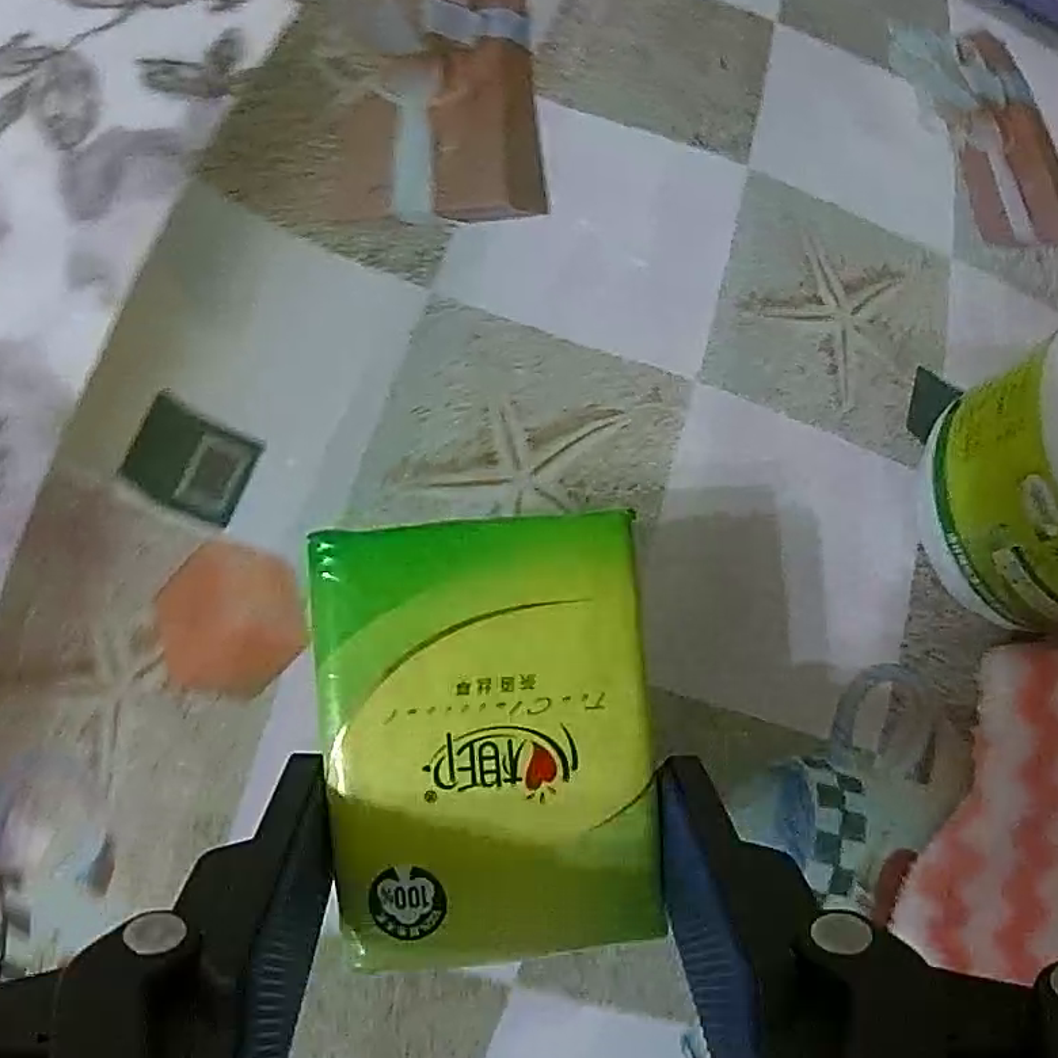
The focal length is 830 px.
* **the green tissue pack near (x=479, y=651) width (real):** 4 cm
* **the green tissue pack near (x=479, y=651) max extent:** 6 cm
